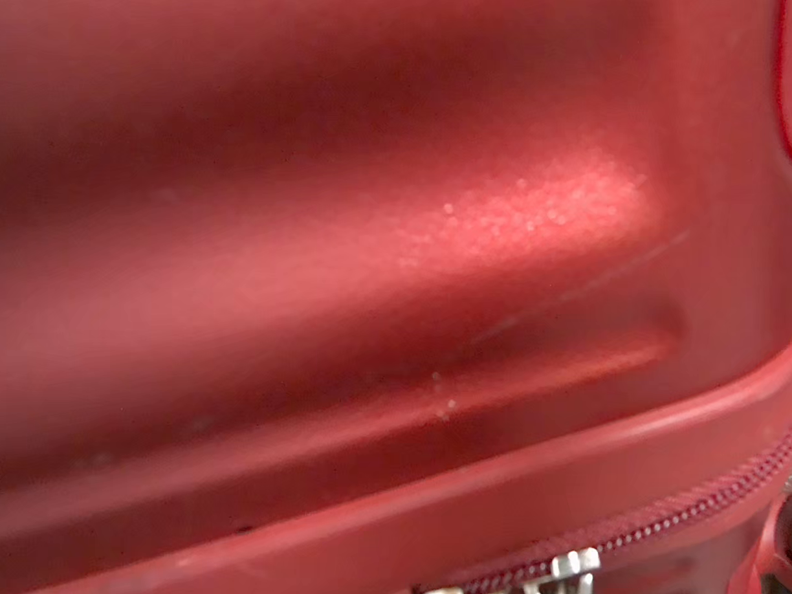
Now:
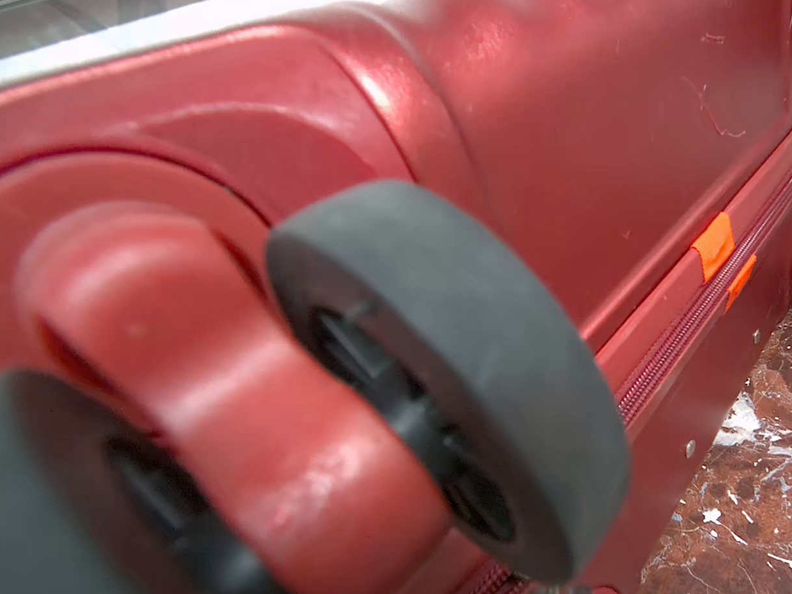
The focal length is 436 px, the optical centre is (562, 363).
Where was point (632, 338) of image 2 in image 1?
hidden
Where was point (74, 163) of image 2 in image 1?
out of view
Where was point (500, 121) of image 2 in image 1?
out of view
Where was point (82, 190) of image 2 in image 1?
out of view
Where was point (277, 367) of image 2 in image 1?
out of view
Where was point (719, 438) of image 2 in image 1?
hidden
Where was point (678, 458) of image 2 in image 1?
hidden
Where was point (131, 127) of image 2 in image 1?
out of view
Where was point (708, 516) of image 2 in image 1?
out of view
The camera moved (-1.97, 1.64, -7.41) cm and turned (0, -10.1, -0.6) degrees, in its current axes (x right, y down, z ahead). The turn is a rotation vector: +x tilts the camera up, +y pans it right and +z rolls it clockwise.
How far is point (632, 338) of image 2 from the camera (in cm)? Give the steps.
In image 1: hidden, so can't triangulate
Estimated depth ≈ 15.9 cm
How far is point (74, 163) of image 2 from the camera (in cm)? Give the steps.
In image 1: out of view, so can't triangulate
Estimated depth ≈ 6.0 cm
